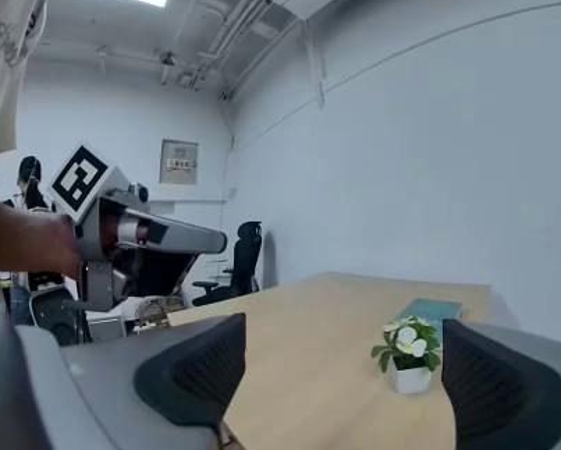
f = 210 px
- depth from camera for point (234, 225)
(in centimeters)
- 277.6 cm
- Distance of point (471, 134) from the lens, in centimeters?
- 64.7 cm
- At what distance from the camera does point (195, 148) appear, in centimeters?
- 266.0 cm
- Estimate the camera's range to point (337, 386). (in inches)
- 13.5 in
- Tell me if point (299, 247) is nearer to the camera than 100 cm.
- nope
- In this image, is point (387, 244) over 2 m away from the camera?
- nope
